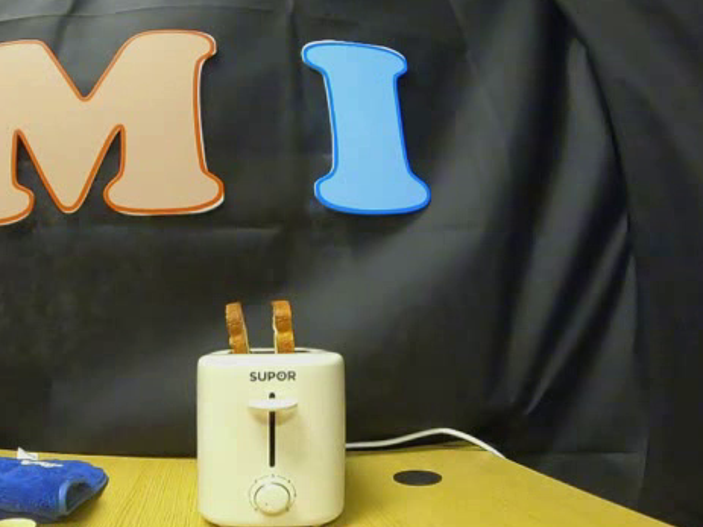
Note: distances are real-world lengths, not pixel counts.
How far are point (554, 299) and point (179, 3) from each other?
76.1cm

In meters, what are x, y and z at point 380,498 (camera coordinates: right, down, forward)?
(0.044, 0.273, 0.454)

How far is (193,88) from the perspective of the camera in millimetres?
618

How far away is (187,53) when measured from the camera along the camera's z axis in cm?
61.9

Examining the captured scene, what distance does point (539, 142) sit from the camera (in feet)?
2.444

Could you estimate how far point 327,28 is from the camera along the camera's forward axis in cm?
70.2

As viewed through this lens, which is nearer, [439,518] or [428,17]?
[439,518]

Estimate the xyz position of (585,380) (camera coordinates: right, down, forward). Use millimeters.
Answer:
(389, 190, 704)

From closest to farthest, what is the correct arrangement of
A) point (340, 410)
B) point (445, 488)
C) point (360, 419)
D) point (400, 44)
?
point (340, 410) → point (445, 488) → point (360, 419) → point (400, 44)

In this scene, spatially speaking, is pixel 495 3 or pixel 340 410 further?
pixel 495 3

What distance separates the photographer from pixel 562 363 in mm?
698

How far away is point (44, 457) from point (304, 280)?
1.526ft

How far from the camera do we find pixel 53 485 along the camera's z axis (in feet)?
1.047

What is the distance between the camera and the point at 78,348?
0.563m

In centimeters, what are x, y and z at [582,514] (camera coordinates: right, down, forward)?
(24.4, 25.0, 37.7)

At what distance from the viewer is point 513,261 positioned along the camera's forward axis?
0.713 metres

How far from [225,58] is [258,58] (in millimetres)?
49

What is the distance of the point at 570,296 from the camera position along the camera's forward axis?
71.1 cm

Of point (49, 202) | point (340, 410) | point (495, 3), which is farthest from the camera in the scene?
point (495, 3)

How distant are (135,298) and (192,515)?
33.5 cm

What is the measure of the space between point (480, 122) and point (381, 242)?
28.8 cm

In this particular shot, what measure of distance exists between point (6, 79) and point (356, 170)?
52.2 centimetres

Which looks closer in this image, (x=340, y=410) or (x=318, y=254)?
(x=340, y=410)
